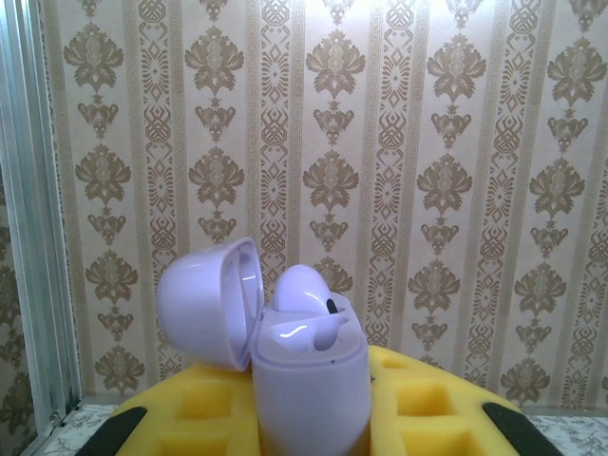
Prompt: What depth would a depth sensor at the camera report for pixel (313, 212)? I need it in m.
Response: 0.468

Prompt: For pixel (370, 414) and pixel (491, 371), which is farther from the camera?
Response: pixel (491, 371)

Prompt: Camera-to-pixel (73, 101) range? I need it in m.
Response: 0.441

Prompt: Quick one: depth of pixel (408, 293)? I need it in m.
Response: 0.489

Prompt: How far does the camera sit from pixel (525, 55)? I need it in m.
Response: 0.427

